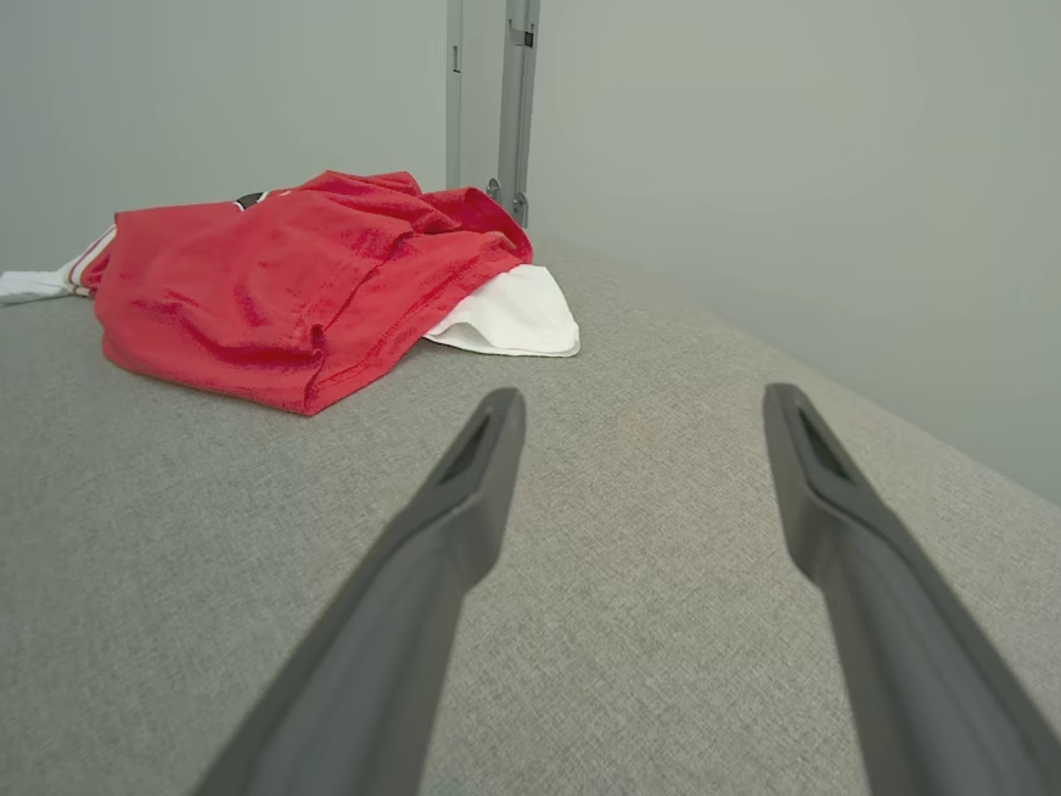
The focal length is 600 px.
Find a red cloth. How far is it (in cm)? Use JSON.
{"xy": [267, 304], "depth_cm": 32.9}
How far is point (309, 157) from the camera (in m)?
0.784
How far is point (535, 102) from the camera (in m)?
0.978
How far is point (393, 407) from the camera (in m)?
0.309
